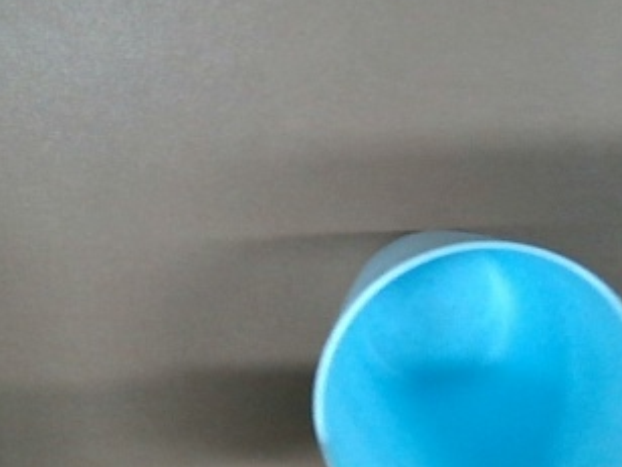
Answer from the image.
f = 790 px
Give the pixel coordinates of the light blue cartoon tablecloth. No light blue cartoon tablecloth in view, so I can't say.
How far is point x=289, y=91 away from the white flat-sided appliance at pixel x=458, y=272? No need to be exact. No white flat-sided appliance in view, so I can't say.
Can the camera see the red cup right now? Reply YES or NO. NO.
